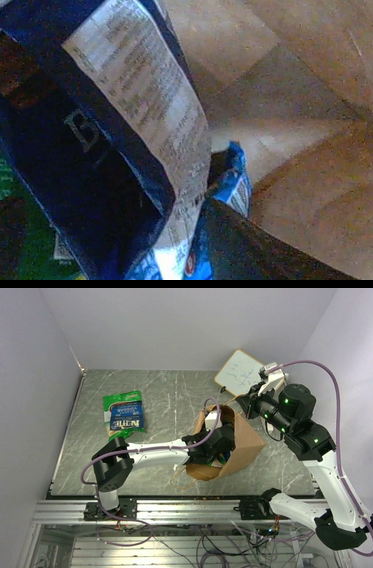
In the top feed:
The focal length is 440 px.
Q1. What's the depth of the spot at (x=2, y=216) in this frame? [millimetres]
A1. ~121 millimetres.

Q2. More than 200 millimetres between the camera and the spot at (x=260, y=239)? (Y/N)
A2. N.

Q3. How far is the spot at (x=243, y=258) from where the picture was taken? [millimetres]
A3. ~104 millimetres.

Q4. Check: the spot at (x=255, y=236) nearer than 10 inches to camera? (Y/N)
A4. Y.

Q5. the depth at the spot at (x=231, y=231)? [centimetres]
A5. ~11.8 centimetres.

